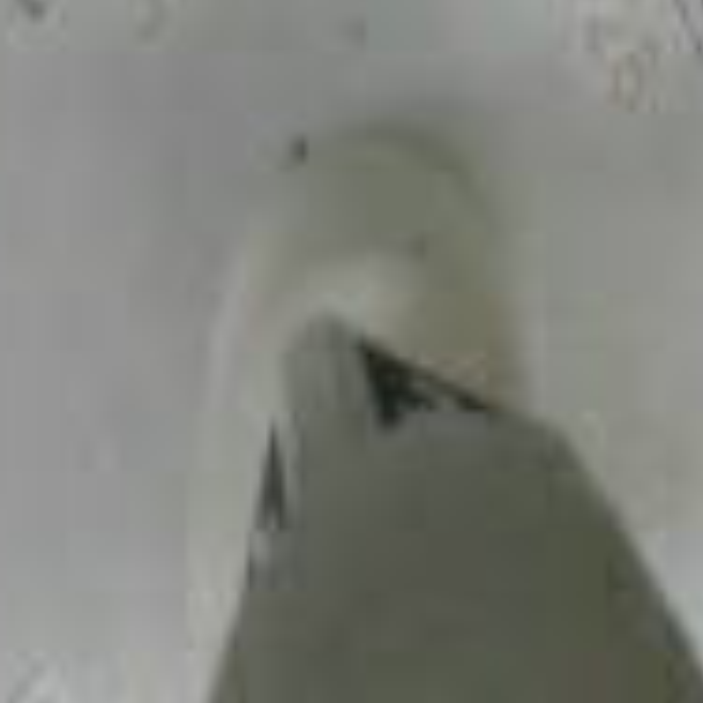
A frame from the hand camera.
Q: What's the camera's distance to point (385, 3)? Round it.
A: Approx. 15 cm.
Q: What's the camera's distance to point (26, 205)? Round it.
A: Approx. 16 cm.
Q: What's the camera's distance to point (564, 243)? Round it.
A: Approx. 16 cm.
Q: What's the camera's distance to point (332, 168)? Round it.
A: Approx. 15 cm.
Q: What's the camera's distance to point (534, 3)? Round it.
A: Approx. 15 cm.
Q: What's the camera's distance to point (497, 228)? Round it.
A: Approx. 16 cm.
